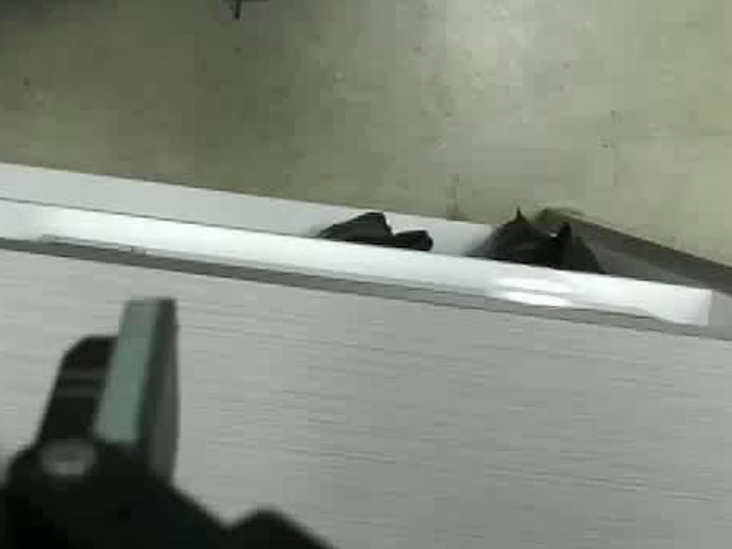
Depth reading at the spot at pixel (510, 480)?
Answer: About 59.5cm.
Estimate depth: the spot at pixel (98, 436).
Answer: About 12.1cm.
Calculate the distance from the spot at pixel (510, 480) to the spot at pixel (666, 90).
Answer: About 101.2cm.
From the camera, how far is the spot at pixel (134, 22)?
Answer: About 140.5cm.
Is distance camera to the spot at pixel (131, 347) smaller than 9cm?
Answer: No.
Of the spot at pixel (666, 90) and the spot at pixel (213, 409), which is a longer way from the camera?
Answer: The spot at pixel (666, 90).
